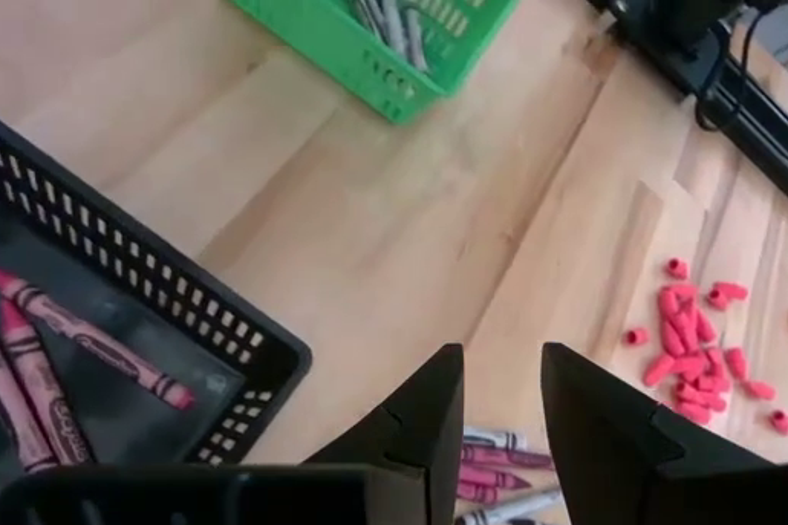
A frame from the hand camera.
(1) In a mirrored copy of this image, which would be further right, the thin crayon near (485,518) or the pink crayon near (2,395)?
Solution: The pink crayon
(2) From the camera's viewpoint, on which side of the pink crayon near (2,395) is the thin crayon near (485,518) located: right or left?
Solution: Right
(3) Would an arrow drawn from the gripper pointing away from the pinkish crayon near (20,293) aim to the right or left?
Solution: Right
